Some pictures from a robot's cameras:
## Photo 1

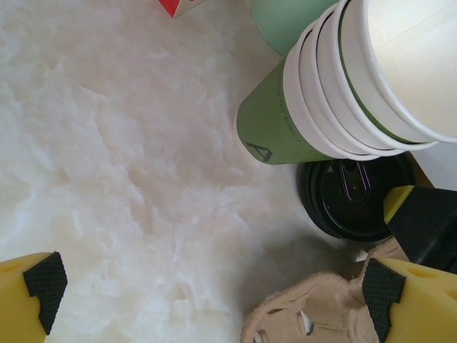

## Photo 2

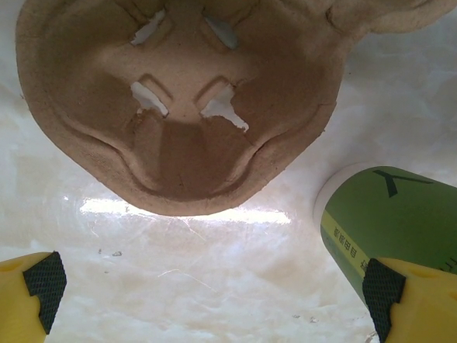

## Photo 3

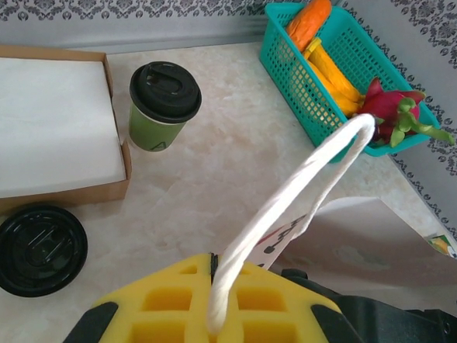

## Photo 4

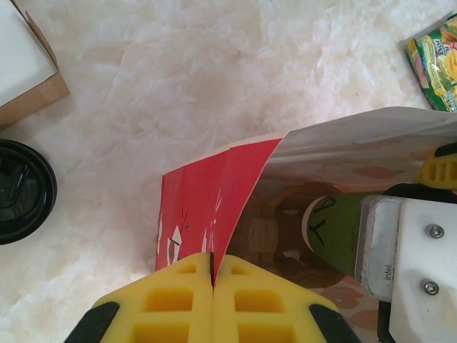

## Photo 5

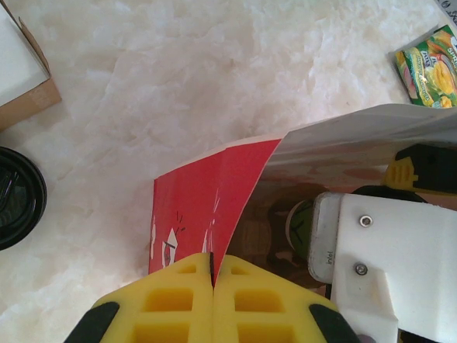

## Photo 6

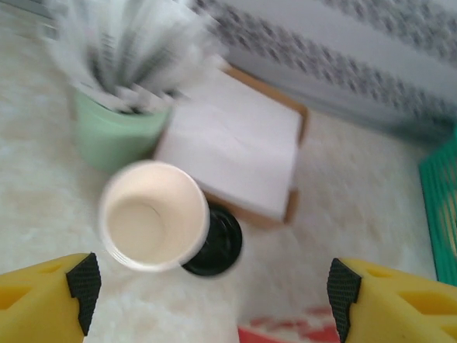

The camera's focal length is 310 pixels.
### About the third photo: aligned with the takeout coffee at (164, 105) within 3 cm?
no

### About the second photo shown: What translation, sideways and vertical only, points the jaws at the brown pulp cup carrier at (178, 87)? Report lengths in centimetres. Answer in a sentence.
Move 1.8 cm left and 3.8 cm up.

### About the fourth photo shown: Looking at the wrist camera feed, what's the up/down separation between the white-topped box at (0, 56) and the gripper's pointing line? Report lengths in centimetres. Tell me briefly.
Approximately 3.8 cm up.

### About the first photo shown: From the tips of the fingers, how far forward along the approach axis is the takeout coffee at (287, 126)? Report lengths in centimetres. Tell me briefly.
About 10.6 cm along the axis.

